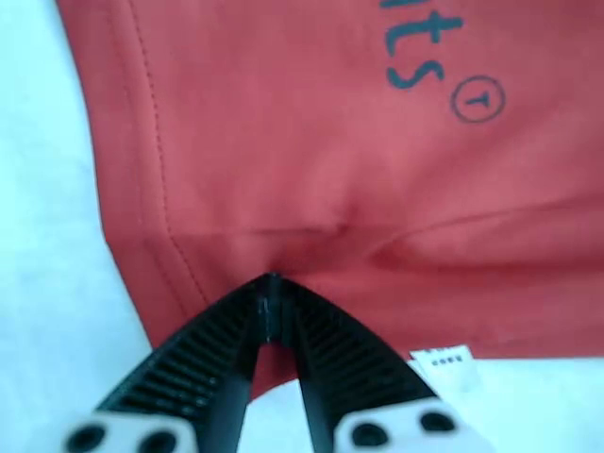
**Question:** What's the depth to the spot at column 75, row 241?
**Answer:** approx. 12.8 cm

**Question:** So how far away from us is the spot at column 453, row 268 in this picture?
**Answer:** approx. 12.6 cm

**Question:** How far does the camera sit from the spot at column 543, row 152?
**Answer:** approx. 11.9 cm

